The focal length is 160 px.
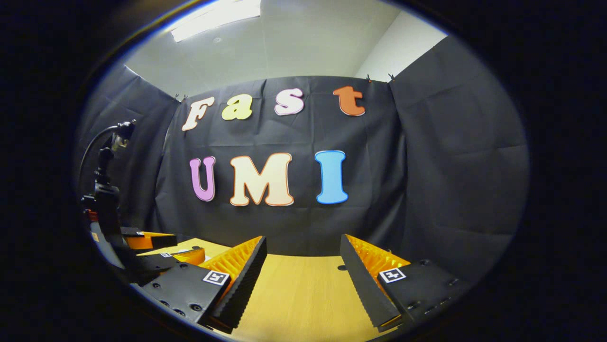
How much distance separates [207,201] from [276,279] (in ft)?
2.16

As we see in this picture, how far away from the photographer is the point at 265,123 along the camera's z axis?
0.87 m

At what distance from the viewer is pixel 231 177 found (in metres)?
0.82

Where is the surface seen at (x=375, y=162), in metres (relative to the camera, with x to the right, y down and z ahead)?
(0.405, -0.083, 0.775)

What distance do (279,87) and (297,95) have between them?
0.579 ft

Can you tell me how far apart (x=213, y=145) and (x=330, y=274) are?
1.07 metres

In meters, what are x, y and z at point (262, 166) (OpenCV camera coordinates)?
(-0.226, -0.056, 0.817)

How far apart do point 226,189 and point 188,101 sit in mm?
1113

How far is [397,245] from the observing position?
27.96 inches

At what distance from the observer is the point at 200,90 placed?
2.04 meters

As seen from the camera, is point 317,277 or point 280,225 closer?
point 317,277

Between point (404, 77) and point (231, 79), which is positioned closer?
point (404, 77)

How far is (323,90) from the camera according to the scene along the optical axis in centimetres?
89.4

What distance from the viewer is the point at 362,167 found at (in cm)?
78.3

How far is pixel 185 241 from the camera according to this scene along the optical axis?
74.5 cm

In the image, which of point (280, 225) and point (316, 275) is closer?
point (316, 275)

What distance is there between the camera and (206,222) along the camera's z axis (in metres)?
0.80

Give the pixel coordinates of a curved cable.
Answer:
(85, 155)
